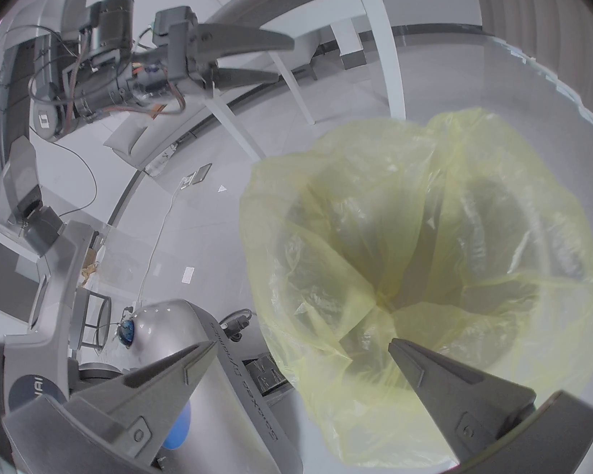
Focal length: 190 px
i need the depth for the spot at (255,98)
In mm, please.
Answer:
1342 millimeters
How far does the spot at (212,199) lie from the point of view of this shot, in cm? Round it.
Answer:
81 centimeters
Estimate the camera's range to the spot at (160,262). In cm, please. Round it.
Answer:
82 centimeters
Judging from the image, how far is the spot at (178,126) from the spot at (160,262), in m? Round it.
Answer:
1.28 meters
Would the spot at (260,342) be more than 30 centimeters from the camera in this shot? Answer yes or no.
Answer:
Yes
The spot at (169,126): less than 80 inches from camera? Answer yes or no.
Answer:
Yes
